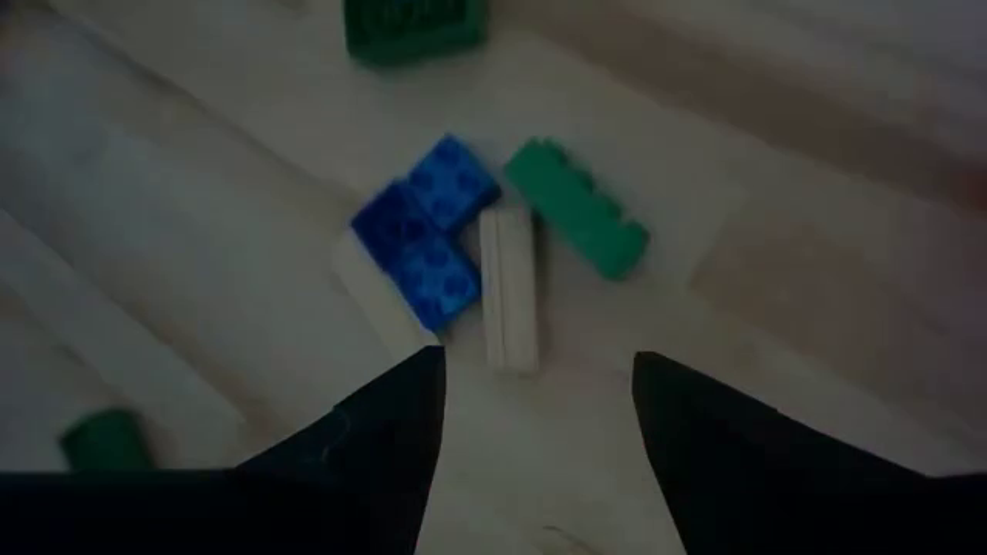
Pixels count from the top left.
If the photo is rotated 180 degrees, on which side of the green brick at pixel column 574, row 210 does the blue brick at pixel column 424, row 232 appear, left or right?
a: left
b: right
b
If the green brick at pixel column 574, row 210 is tapped gently on its left side as the camera sees it, so it shifts a bit, are the blue brick at pixel column 424, row 232 and the green brick at pixel column 574, row 210 further apart or closer together afterwards?
a: closer together
b: further apart
b
